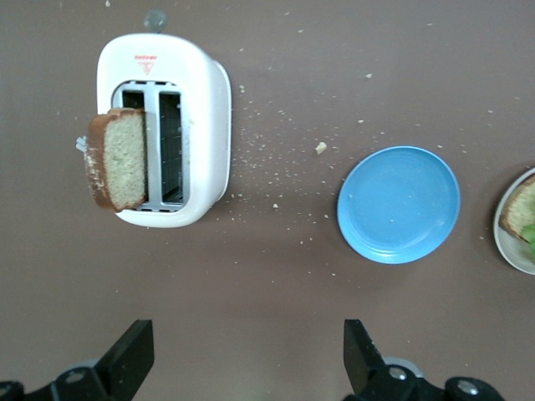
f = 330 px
<question>Distance from the jaw tips to the blue plate seen at (399,196) along the approach axis? Give it in mm.</question>
<answer>around 376 mm</answer>
<question>In camera terms, does the TCP go up or down to point at the blue plate seen at (399,196)?</question>
<answer>up</answer>
<question>The blue plate seen at (399,196), relative to the gripper: left side or right side?</question>
<answer>right</answer>
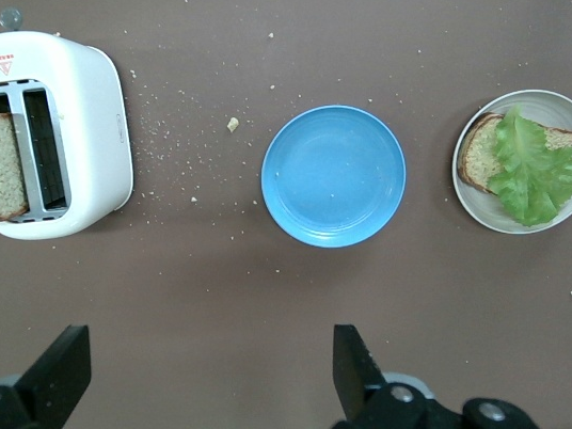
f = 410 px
<question>Distance from the jaw tips to the toaster seen at (59,86) along the approach axis? Give it in mm.</question>
<answer>around 268 mm</answer>
<question>In camera terms, does the TCP go up or down to point at the toaster seen at (59,86)?</question>
<answer>up</answer>
<question>The blue plate seen at (334,172), relative to the gripper: left side or right side?</question>
<answer>right</answer>
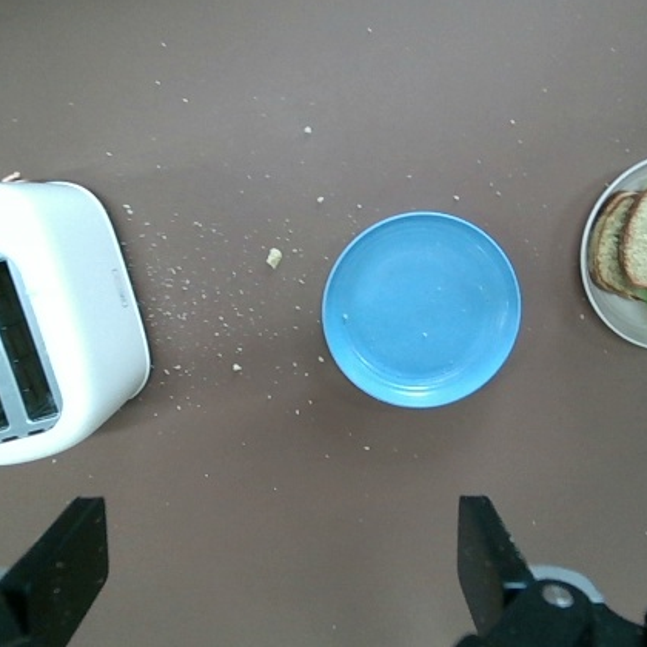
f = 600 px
<question>Distance from the jaw tips to the toaster seen at (14,301) along the approach axis? Give it in mm.</question>
<answer>around 304 mm</answer>
<question>In camera terms, does the TCP go up or down to point at the toaster seen at (14,301)?</question>
<answer>up</answer>
<question>The toaster seen at (14,301), relative to the gripper: left side or right side?</question>
<answer>left</answer>
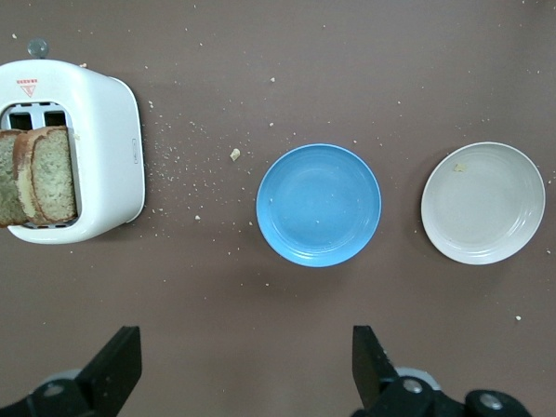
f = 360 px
<question>Distance from the jaw tips to the blue plate seen at (318,207) along the approach axis? Give it in mm.</question>
<answer>around 424 mm</answer>
<question>In camera terms, does the TCP go up or down to point at the toaster seen at (35,93)?</question>
<answer>up</answer>
<question>The blue plate seen at (318,207), relative to the gripper: left side or right side?</question>
<answer>right</answer>
